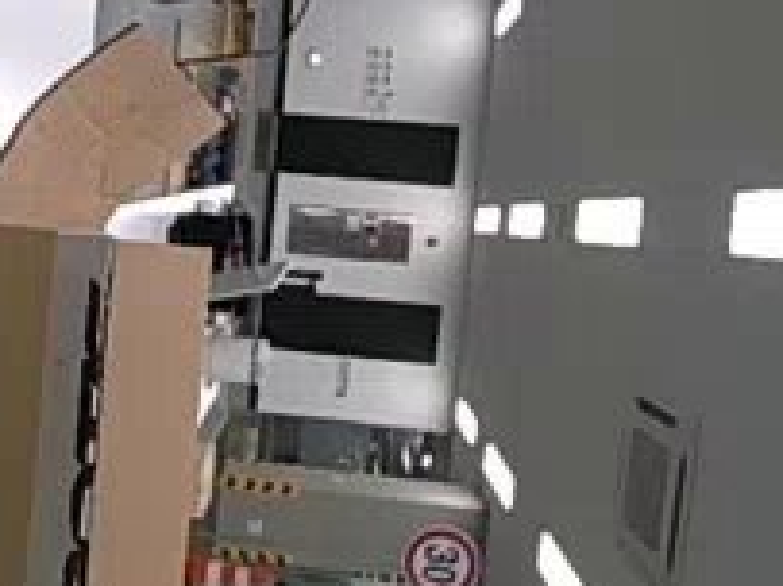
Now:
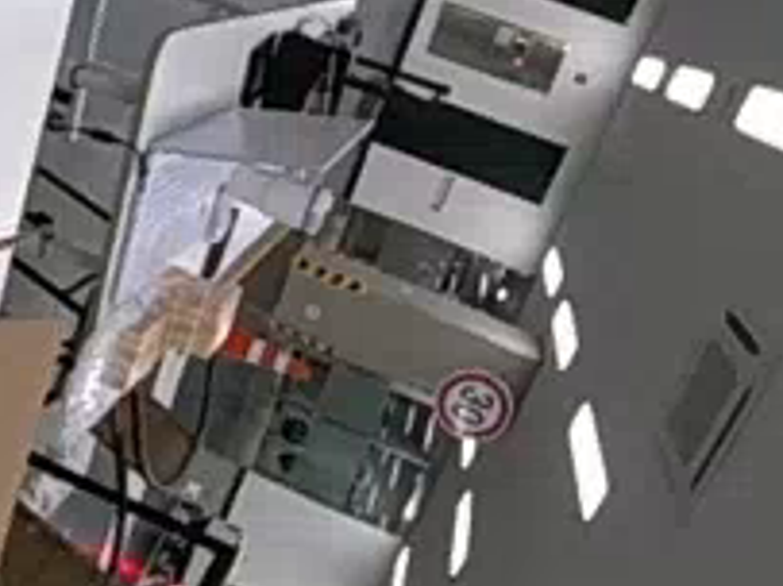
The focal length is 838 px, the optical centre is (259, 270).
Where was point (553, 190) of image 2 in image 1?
[441, 347]
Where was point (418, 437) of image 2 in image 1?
out of view
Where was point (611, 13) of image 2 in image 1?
[438, 180]
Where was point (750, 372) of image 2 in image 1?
[677, 444]
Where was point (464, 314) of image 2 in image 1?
[400, 485]
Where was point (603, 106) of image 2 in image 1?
[459, 260]
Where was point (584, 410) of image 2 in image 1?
[544, 538]
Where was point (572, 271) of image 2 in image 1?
[485, 415]
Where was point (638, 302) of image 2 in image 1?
[554, 420]
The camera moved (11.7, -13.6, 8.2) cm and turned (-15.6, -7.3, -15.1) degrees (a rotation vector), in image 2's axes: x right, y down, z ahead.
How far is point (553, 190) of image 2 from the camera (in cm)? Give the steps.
Same point in image 1: (441, 347)
Lens distortion: small
Corrected for the turn = (441, 347) rotated by (15.6, 7.3, 15.1) degrees = (560, 180)
Parallax in y = 180 - 190 = -10 px
Pixels from centre = 180 - 270 = -90 px
Depth = (focal length * move down - pixels from centre * move ahead) / parallax = (838 * (-13.6) - (-90) * 8.2) / (-10) = (-11396.8 - (-738)) / (-10) = -10658.8 / (-10) = 1065.9 cm
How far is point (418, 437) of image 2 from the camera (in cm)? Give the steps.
Same point in image 1: out of view, so can't triangulate
Estimated depth: about 1243.0 cm
